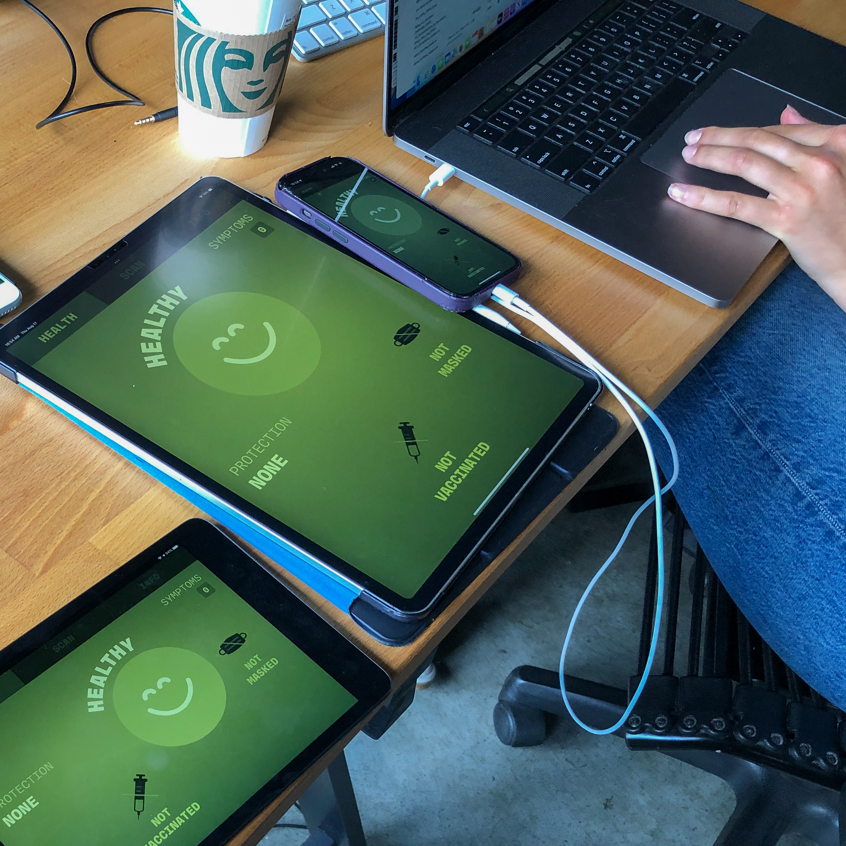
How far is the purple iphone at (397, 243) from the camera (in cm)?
67.9
